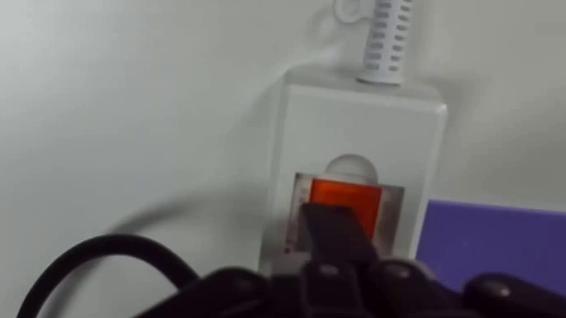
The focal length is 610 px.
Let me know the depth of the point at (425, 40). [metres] 0.214
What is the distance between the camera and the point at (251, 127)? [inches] 8.7
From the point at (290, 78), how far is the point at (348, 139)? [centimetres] 2.8
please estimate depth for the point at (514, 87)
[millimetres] 219
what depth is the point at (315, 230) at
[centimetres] 15.1
